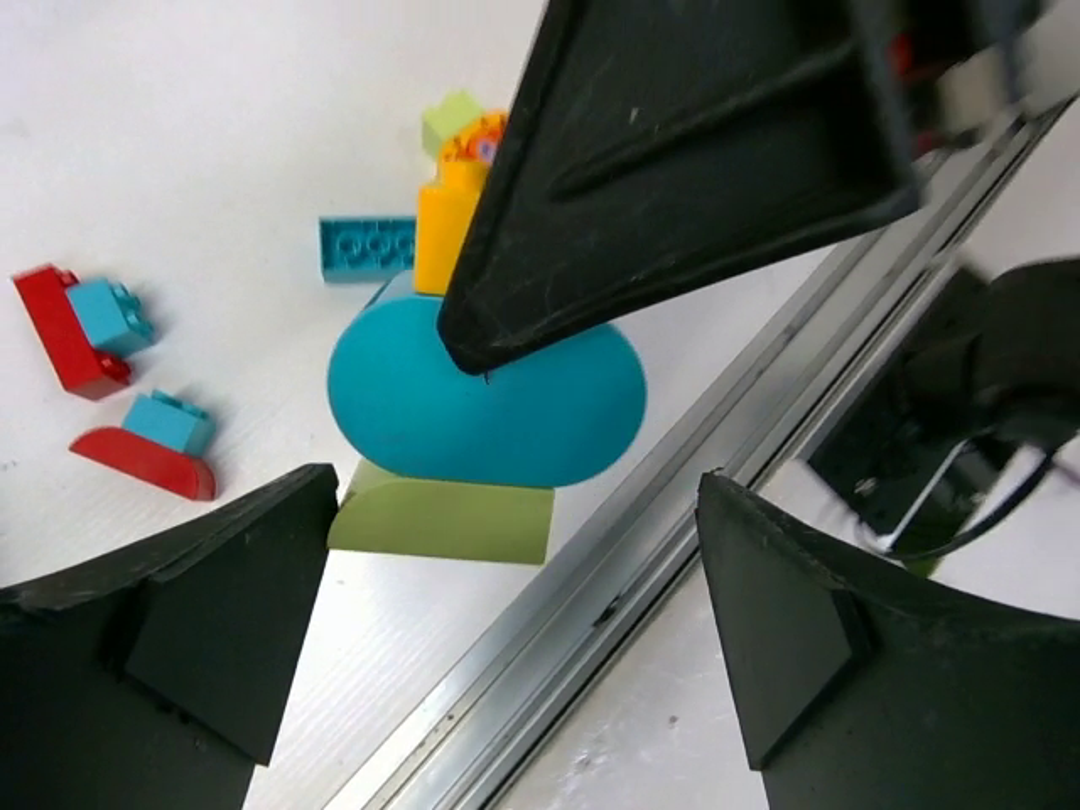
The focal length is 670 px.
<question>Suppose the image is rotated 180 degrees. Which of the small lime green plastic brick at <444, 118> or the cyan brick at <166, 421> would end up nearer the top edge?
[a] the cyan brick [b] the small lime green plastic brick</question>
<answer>[a]</answer>
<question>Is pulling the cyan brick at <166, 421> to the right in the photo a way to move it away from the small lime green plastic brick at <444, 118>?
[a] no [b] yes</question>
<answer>[a]</answer>
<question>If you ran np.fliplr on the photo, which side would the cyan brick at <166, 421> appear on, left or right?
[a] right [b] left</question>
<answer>[a]</answer>
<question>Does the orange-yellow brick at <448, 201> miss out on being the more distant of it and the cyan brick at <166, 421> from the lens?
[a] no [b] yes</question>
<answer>[b]</answer>
